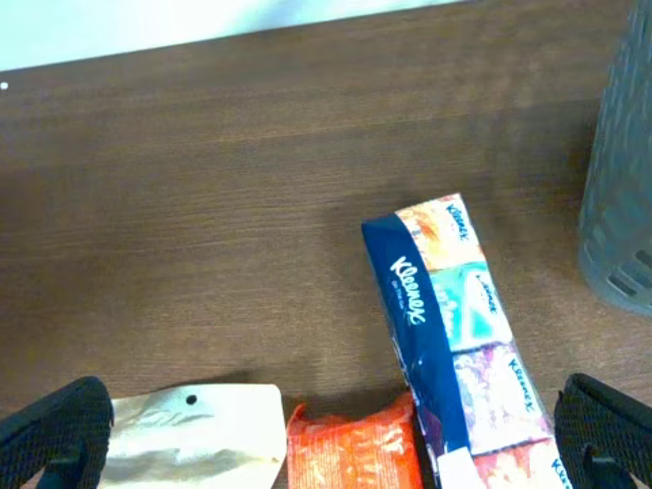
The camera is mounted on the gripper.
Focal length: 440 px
What left/right and up/down correction puts the glossy tissue pack at 482,416 dead ahead of the jaws? [meters]
Answer: 0.076 m right; 0.119 m down
Along the gripper's pointing direction, how far is the fingertip plane from the glossy tissue pack at 482,416? [meters]
Answer: 0.106 m
